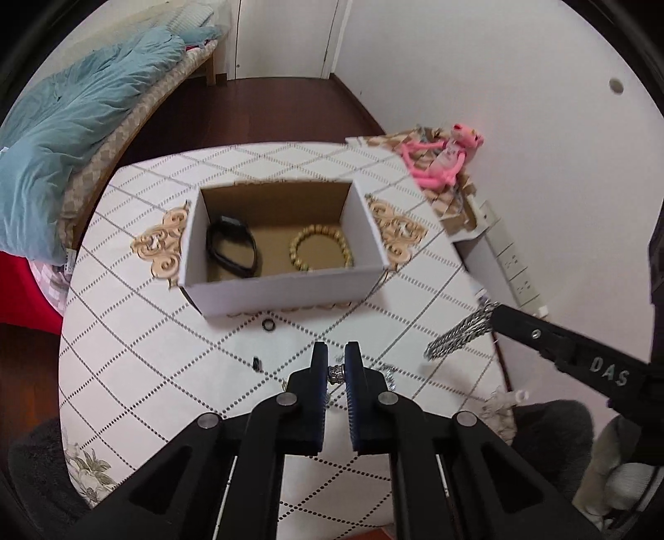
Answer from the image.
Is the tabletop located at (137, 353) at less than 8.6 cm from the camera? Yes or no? No
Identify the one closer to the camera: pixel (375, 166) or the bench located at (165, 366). The bench located at (165, 366)
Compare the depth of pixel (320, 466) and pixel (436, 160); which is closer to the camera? Pixel (320, 466)
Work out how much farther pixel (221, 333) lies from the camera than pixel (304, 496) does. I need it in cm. Approximately 6.2 cm
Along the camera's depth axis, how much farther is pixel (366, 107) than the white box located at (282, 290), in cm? Approximately 114.0 cm
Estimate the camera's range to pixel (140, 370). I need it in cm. Approximately 19.2 cm
